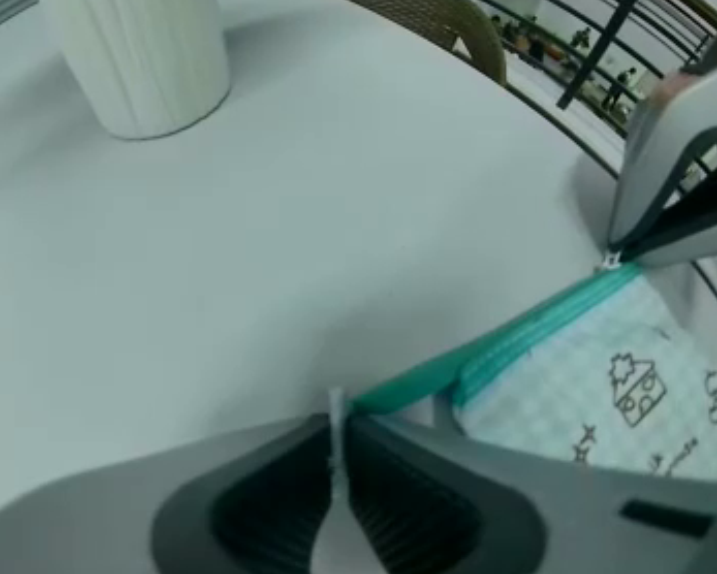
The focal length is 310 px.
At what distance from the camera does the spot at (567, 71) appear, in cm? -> Looks like 160.2 centimetres.
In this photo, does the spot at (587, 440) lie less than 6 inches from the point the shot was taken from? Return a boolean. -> true
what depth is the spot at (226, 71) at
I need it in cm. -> Its depth is about 16.0 centimetres.
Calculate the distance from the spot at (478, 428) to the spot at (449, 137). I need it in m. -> About 0.158 metres, straight-line.
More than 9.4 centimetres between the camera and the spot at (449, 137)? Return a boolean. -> true
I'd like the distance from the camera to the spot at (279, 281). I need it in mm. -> Estimated at 127 millimetres.
